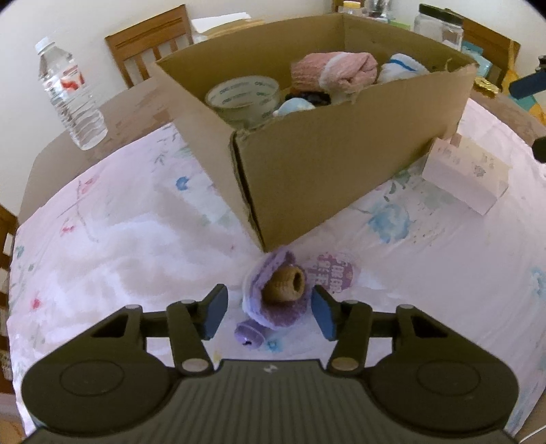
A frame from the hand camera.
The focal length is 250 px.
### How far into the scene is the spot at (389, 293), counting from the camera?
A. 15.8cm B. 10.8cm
A

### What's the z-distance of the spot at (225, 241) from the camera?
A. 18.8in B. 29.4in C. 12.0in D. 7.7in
D

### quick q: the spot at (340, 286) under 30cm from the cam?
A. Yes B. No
A

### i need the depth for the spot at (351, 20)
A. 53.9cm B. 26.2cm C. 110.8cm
B

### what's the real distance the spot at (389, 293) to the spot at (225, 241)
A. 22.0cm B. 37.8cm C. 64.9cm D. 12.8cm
D

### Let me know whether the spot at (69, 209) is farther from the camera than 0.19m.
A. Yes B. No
A

